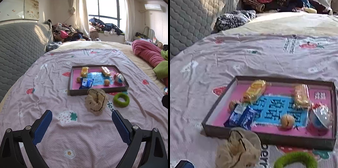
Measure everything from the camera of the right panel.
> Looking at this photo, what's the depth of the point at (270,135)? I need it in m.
0.389
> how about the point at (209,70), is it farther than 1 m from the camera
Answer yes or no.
No.
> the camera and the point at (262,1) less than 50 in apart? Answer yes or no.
No.
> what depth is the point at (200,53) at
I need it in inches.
34.9
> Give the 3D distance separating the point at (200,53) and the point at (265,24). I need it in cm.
65.2
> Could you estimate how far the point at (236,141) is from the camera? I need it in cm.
37.1
